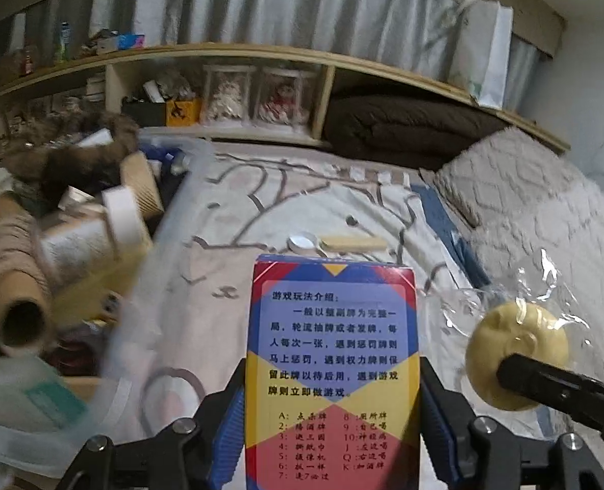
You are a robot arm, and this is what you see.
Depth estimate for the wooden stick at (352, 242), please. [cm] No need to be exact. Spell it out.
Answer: Fifty-eight centimetres.
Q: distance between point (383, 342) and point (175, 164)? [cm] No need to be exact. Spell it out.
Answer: Thirty-one centimetres.
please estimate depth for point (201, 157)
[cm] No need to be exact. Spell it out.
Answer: Thirty-three centimetres.
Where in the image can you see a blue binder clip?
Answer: Not in view.
